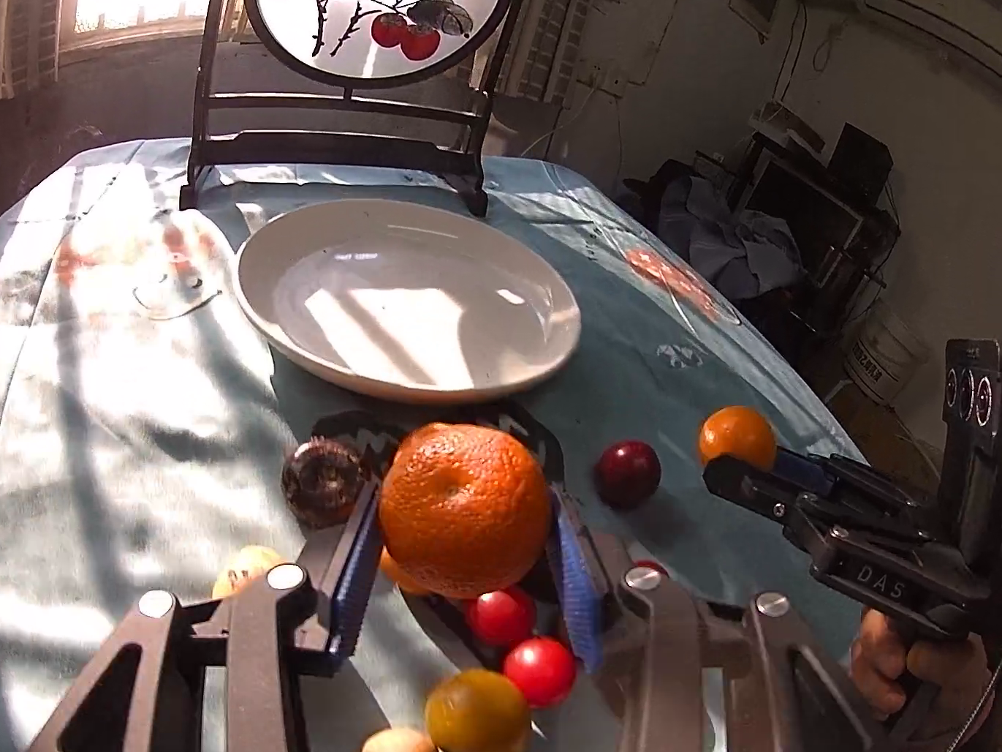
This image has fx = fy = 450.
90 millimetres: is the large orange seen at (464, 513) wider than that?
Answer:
No.
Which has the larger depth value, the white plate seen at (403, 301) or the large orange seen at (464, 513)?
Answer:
The white plate.
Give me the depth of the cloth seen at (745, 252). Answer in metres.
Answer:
1.000 metres.
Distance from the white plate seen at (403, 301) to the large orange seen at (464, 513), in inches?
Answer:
10.1 inches.
